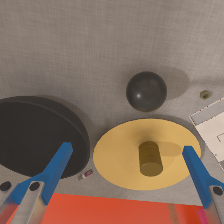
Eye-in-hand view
Input: Left of the end effector or right of it, where's the bowl located at (32, 134)?
Output: left
Input: How far left/right must the TCP travel to sit in line with the ball located at (146, 92), in cm? Number only. Use signs: + is right.
Output: 2.1
Input: In which direction and by how much should the end effector translate sideways to align with the battery located at (85, 175), in cm? Number only. Use signs: + is right.
Output: -10.4
Input: Do you need to move left to be aligned with the nut located at (206, 96)?
Output: no
Input: How far forward must the end effector still travel before its fingertips come level with the ball located at (146, 92), in cm? Number only.
Output: 8.1
Input: Measure the sideways offset of the plate located at (125, 156) from the jaws. Answer in cm. Number only. Positive means right.
Output: -0.9
Input: How far forward must the end effector still travel before its fingertips come level with the nut located at (206, 96), in cm? Number only.
Output: 13.3
Input: How far ahead of your fingertips is the battery located at (85, 175), counting only the way the gripper faces, in cm? Number only.
Output: 13.3
